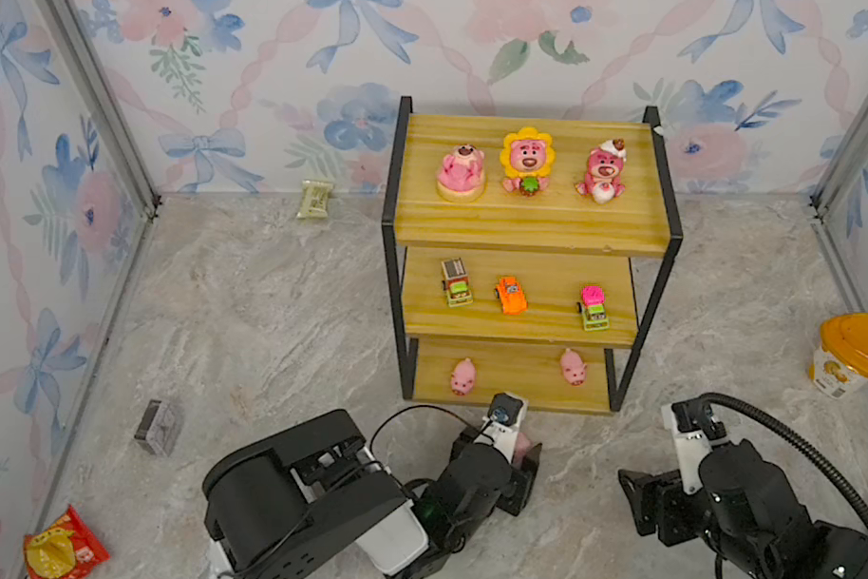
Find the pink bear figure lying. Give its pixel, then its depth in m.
(603, 172), 0.716 m
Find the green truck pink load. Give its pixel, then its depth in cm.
(594, 305), 83.5 cm
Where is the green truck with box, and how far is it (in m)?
(454, 273), 0.855 m
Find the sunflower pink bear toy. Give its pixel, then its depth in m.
(527, 155), 0.721 m
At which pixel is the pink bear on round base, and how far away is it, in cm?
(463, 176), 72.8 cm
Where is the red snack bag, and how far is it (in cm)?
(66, 550), 82.2 cm
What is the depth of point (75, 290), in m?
1.057
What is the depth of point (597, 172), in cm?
71.7
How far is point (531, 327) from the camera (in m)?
0.852
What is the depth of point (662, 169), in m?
0.746
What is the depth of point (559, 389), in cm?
98.8
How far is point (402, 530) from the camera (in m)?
0.635
